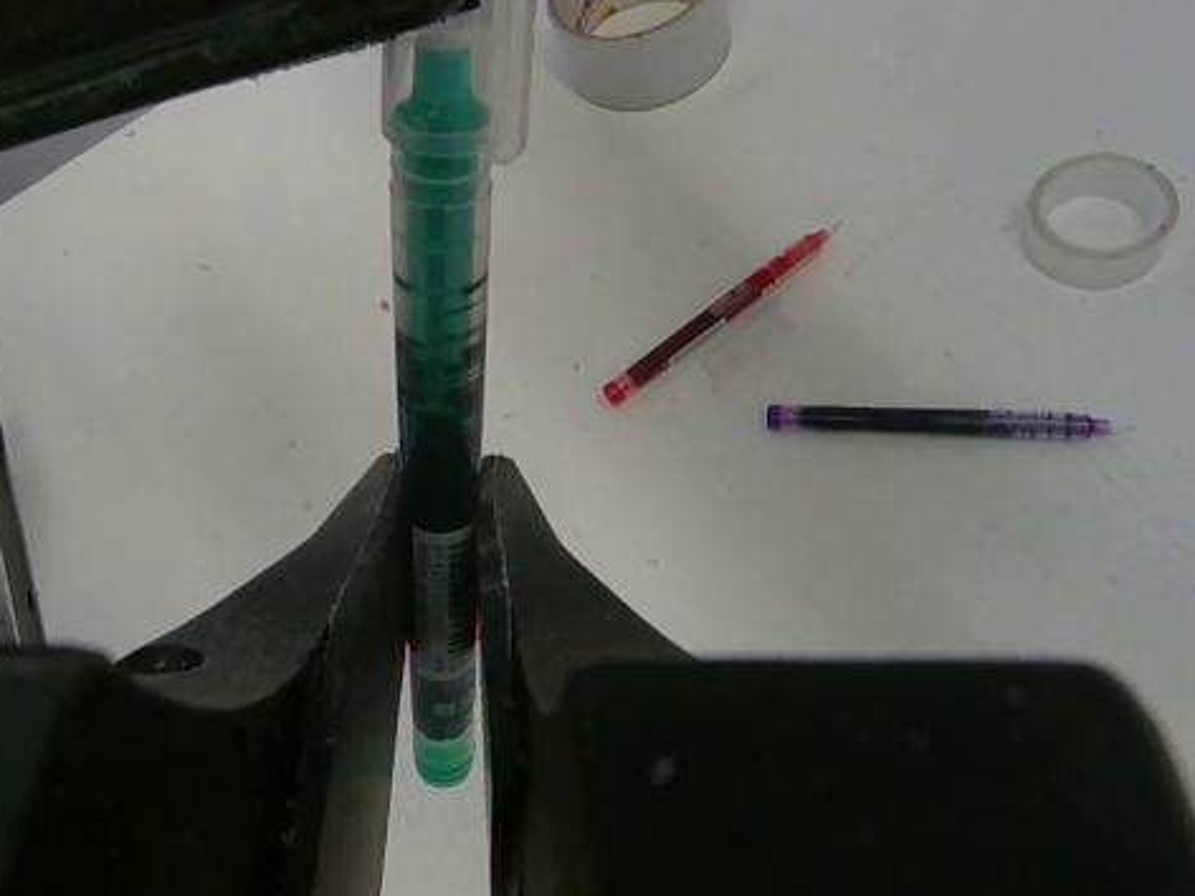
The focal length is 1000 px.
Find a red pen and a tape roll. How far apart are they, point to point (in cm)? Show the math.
Red pen: pixel (755, 287), depth ≈ 41.3 cm
Tape roll: pixel (649, 67), depth ≈ 46.9 cm
Offset across the image ≈ 11.5 cm
Depth offset = 46.9 - 41.3 = 5.6 cm
Distance = √(offset across the image² + depth offset²) = √(11.5² + 5.6²) = 12.8 cm
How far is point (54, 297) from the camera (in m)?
0.565
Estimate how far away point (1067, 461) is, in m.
0.344
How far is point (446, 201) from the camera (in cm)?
9.4
